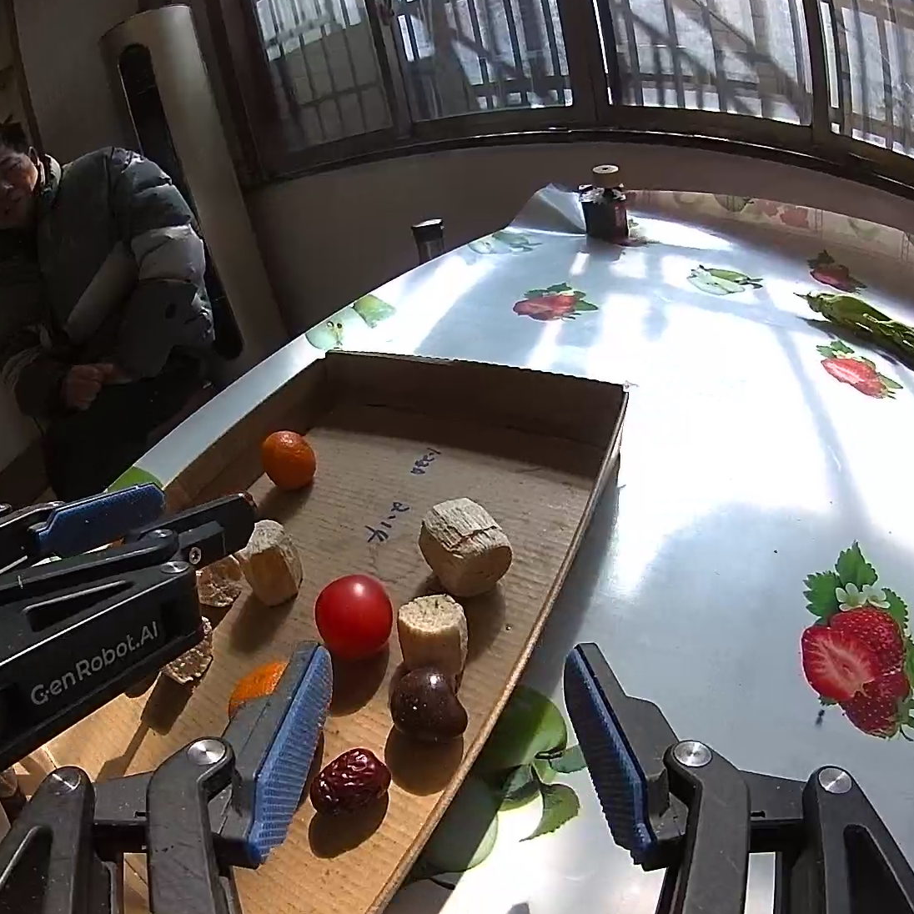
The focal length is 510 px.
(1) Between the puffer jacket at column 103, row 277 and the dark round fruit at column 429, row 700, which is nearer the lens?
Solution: The dark round fruit, it seems.
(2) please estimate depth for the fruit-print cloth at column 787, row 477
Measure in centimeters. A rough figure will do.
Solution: 22 cm from the camera.
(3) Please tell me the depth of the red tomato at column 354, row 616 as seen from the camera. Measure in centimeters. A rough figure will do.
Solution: It's about 18 cm away.
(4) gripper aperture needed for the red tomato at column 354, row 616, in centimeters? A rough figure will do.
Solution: Somewhere near 3 cm.
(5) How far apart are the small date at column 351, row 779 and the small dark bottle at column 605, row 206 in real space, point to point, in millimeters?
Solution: I get 640 mm.
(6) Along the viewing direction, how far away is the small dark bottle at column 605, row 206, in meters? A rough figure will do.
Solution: I'd say 0.52 m.
